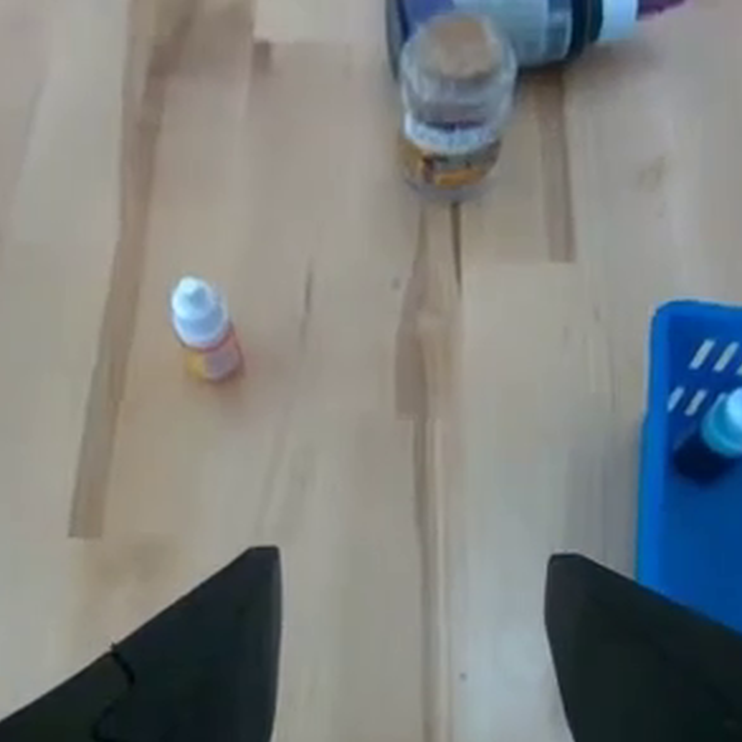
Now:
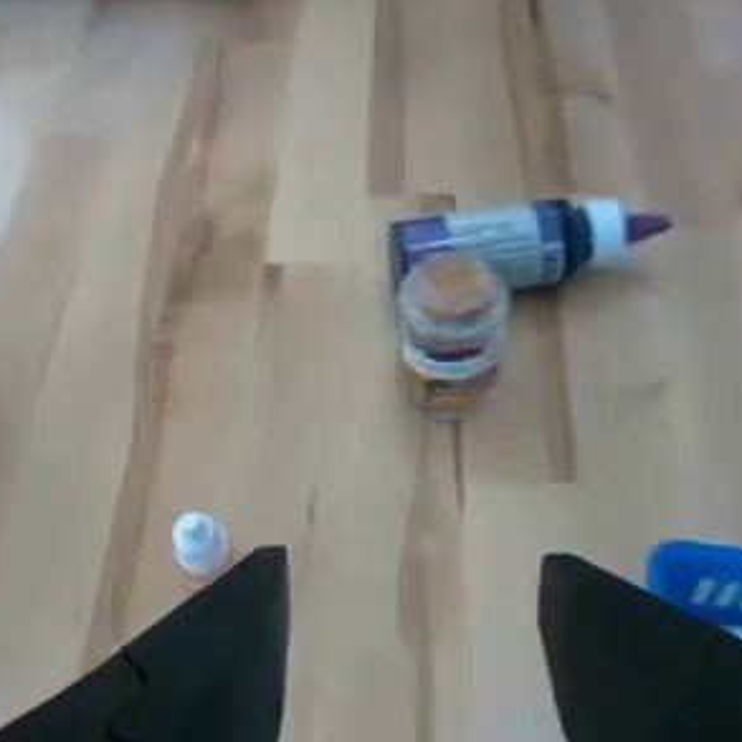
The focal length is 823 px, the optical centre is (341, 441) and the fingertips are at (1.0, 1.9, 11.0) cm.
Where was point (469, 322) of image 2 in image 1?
[475, 88]
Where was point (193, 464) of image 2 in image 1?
[184, 241]
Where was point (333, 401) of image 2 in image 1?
[328, 182]
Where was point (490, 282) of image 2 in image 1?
[497, 45]
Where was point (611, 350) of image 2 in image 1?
[615, 132]
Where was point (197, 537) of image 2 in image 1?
[196, 303]
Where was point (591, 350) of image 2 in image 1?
[594, 132]
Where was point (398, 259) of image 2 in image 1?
[398, 30]
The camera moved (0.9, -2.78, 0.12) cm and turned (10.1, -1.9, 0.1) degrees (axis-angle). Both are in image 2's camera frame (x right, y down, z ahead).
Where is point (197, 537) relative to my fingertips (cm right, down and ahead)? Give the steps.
Match in image 1: (196, 303)
Lens distortion: small
Corrected for the turn = (196, 303) rotated by (-10.1, 1.9, -0.1) degrees = (226, 450)
Shift in y = 450 - 537 = -87 px
Pixels from centre = 450 - 441 = 9 px
Depth = (focal length * move down - pixels from centre * move ahead) / shift = (823 * (-2.78) - 9 * 0.12) / (-87) = (-2287.94 - 1.08) / (-87) = -2289.02 / (-87) = 26.3 cm
Right of the camera = (x - centre x) * depth / focal length = (197 - 341) * 26.3 / 823 = -4.6 cm
Down from the camera = (y - centre y) * depth / focal length = (537 - 441) * 26.3 / 823 = 3.1 cm
From the fingertips = (right, down, depth) - fingertips = (-4.6, 3.1, 26.3) - (1.0, 1.9, 11.0) = (-5.6, 1.2, 15.3) cm
Between the fingers? no
